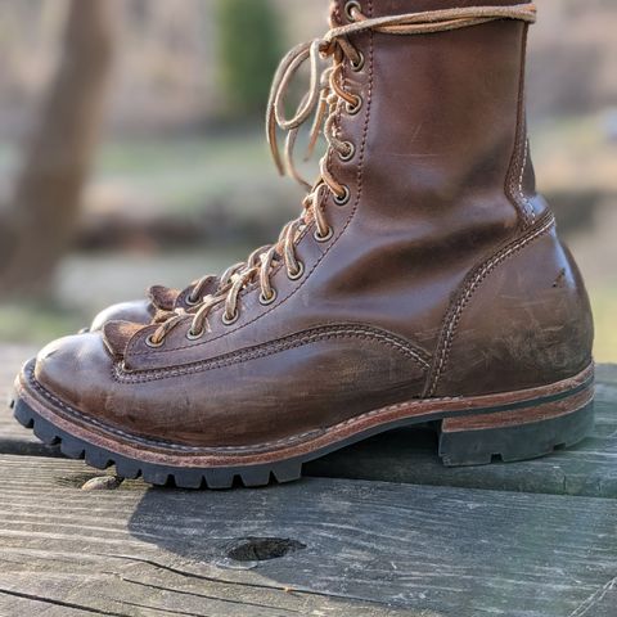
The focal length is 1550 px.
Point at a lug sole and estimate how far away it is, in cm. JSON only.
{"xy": [284, 459], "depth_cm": 81.1}
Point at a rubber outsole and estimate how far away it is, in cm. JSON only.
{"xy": [454, 442], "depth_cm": 81.9}
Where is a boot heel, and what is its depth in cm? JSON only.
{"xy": [517, 432], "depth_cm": 82.3}
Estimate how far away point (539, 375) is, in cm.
82.3
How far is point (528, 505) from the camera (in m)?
0.772
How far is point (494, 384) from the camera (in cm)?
82.0
